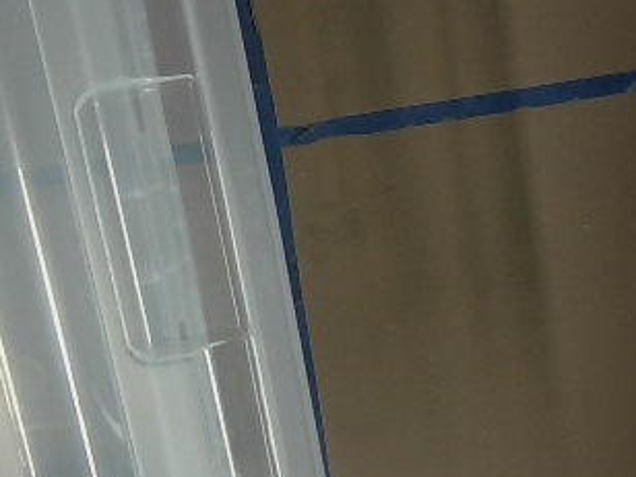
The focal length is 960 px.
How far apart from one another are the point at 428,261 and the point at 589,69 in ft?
0.39

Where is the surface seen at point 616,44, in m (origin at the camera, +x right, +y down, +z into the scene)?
(0.141, -0.092, 0.467)

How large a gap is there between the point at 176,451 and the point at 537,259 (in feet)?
0.77

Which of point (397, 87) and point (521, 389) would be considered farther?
point (521, 389)

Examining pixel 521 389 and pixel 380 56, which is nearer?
pixel 380 56

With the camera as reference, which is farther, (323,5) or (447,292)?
(447,292)

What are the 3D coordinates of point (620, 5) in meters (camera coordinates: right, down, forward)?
(0.142, -0.110, 0.463)

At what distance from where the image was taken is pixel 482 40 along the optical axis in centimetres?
46.4

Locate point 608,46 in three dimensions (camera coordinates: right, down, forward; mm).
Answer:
(138, -91, 467)

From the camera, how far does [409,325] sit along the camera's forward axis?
0.49m

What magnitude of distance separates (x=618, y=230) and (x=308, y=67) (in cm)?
17.3

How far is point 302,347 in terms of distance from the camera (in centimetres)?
49.0

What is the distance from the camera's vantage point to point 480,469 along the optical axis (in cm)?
50.7

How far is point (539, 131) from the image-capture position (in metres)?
0.47

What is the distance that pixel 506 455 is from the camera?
506 mm

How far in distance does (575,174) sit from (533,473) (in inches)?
6.24

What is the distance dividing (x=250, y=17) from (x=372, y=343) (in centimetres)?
17.3

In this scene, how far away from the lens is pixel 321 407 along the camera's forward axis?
0.50 meters

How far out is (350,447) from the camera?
503 millimetres

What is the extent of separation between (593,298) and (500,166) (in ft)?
0.27

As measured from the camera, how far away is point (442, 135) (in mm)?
472
